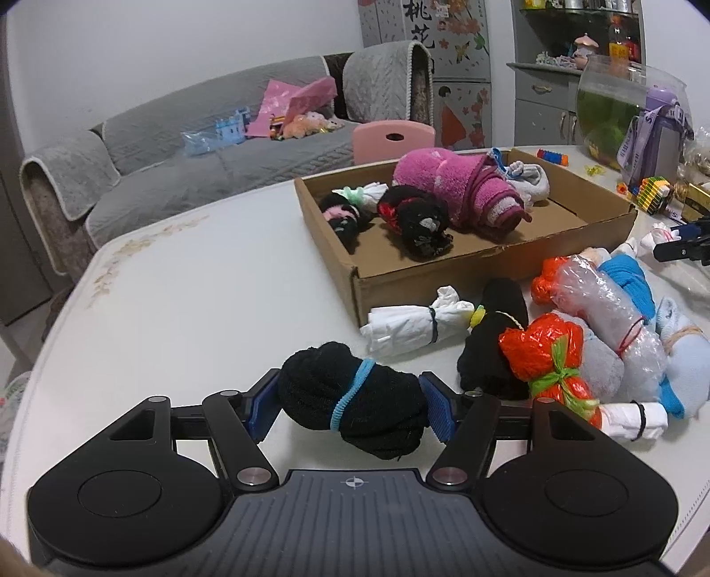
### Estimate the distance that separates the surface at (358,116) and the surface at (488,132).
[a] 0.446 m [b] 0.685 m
b

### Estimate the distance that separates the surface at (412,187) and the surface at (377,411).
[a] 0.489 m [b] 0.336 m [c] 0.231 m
c

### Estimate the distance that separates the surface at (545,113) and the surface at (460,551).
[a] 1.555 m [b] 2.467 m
a

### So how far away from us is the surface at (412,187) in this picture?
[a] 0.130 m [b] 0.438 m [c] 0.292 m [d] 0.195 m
c

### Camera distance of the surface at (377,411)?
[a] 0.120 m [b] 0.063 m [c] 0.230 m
a

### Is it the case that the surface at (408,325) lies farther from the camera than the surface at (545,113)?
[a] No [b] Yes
a

